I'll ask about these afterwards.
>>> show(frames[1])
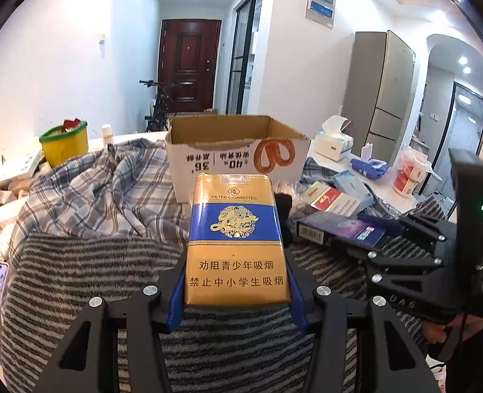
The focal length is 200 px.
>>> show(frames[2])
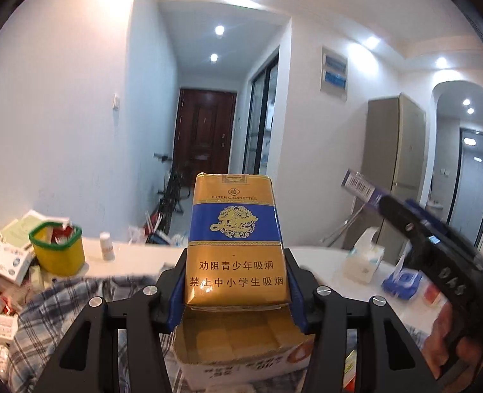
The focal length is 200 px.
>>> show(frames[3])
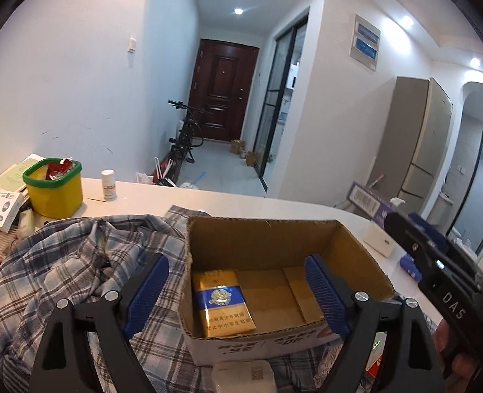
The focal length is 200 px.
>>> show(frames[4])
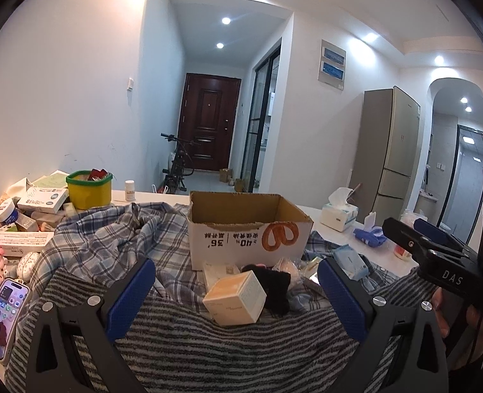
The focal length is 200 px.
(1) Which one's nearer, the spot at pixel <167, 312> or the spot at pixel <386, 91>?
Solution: the spot at pixel <167, 312>
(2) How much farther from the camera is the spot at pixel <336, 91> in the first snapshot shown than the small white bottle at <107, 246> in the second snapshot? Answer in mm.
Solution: 1262 millimeters
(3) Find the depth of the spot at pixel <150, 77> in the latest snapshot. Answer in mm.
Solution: about 1482 millimeters
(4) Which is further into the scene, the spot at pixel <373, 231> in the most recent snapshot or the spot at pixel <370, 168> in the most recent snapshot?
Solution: the spot at pixel <370, 168> in the most recent snapshot
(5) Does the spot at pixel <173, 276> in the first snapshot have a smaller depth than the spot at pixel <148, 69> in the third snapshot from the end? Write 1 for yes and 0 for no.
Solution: 1
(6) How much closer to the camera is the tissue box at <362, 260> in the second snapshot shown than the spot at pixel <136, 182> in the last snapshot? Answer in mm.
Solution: 1231 millimeters
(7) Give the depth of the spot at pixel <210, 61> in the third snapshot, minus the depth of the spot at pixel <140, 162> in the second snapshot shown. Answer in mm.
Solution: 1446 millimeters
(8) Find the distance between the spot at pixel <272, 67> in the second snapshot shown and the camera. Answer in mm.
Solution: about 2125 millimeters
